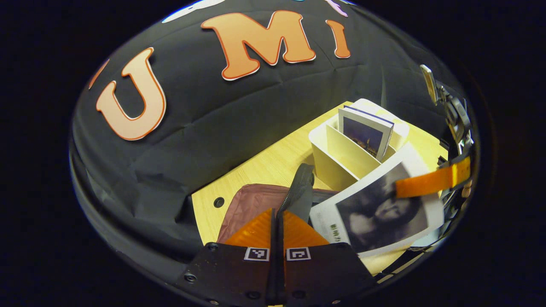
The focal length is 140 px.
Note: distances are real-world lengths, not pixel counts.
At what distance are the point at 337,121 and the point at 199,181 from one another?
1.987ft

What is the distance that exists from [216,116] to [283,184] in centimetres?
36.2

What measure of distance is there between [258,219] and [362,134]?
1.166 ft

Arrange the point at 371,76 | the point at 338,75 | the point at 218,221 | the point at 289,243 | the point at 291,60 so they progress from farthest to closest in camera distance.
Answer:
the point at 371,76
the point at 338,75
the point at 218,221
the point at 291,60
the point at 289,243

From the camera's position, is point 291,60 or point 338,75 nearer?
point 291,60

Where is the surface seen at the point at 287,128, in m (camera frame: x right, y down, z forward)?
(0.071, -0.143, 0.612)

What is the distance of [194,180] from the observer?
1.683ft

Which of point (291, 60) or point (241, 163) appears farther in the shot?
point (241, 163)

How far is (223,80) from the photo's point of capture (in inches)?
12.46

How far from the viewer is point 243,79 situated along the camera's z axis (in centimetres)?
34.5

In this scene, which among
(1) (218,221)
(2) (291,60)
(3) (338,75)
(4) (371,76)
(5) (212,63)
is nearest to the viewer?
(5) (212,63)

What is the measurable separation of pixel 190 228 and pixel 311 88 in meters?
0.885

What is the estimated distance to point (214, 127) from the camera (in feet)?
1.355

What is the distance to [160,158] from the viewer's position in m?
0.358

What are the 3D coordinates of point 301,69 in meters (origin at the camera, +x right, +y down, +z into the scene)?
(0.112, -0.373, 0.413)

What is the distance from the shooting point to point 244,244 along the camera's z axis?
7.5 cm

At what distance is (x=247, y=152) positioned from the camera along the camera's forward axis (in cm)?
58.0

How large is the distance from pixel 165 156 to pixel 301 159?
529 mm

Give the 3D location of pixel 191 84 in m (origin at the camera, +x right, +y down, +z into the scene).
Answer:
(-0.216, -0.219, 0.271)

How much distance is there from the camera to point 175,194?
48.1cm

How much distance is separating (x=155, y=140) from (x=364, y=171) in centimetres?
65.6

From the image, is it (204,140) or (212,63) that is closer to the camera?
(212,63)

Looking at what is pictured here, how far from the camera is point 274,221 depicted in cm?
11.4
